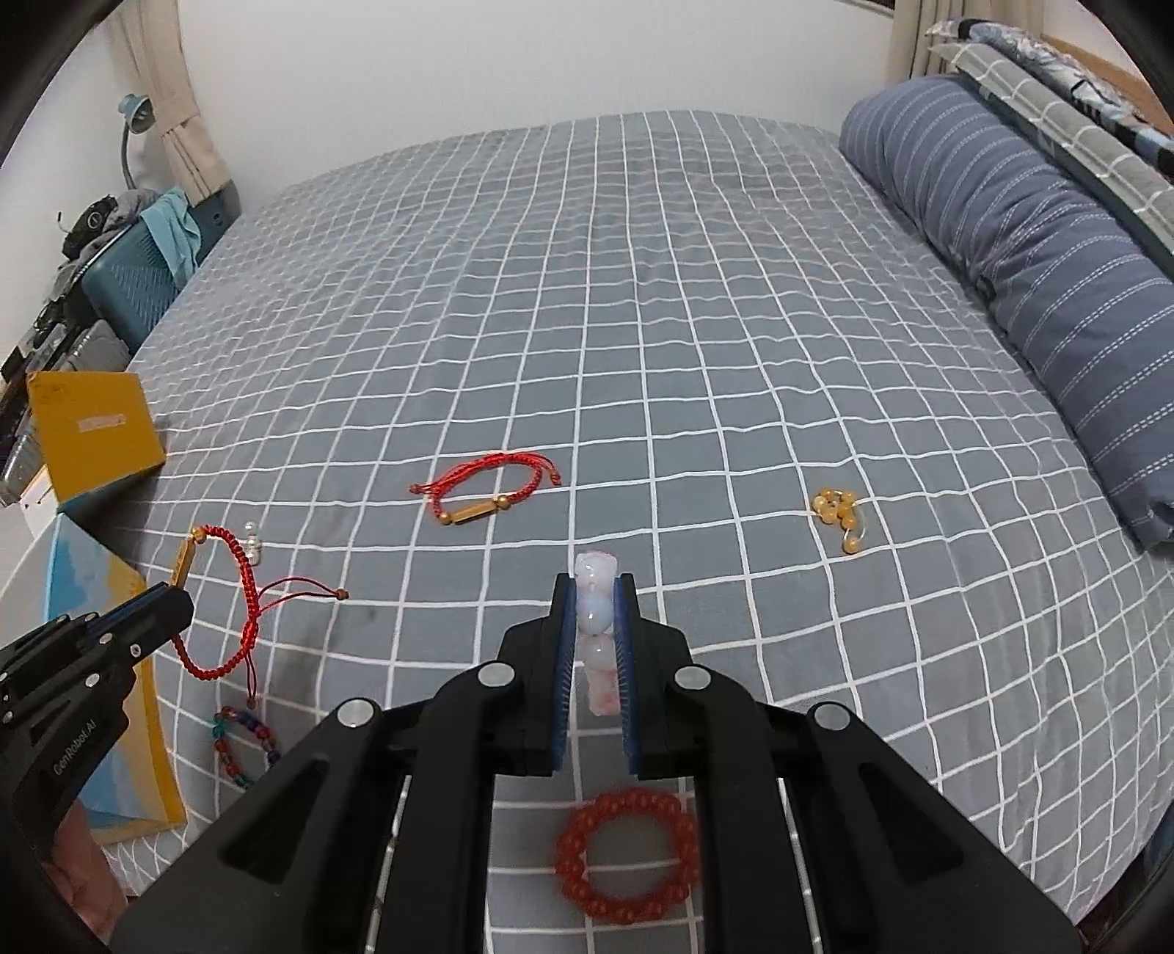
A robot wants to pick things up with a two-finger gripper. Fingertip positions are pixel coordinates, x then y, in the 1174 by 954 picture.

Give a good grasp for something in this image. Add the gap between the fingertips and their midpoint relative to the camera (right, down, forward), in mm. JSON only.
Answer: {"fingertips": [[476, 456], [486, 528]], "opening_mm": 62, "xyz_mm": [-76, 7, 287]}

